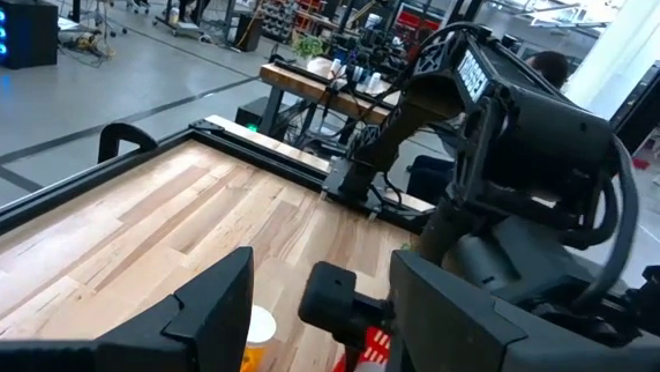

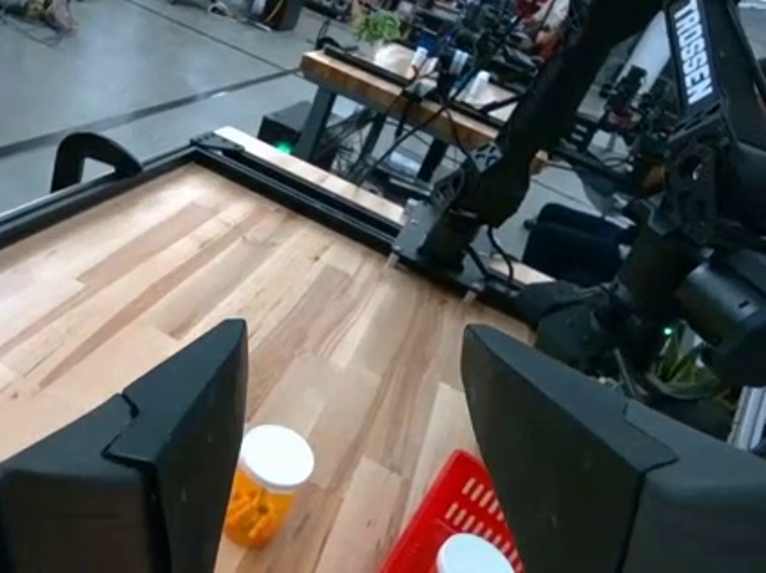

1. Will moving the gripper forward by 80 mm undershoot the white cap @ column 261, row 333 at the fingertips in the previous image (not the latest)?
yep
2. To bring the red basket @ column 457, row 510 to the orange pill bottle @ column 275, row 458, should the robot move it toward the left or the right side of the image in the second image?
left
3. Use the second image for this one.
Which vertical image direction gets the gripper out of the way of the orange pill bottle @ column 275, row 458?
up
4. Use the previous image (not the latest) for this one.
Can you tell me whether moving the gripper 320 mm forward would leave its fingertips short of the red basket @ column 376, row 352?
nope
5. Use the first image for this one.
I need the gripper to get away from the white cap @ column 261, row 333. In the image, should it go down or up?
up
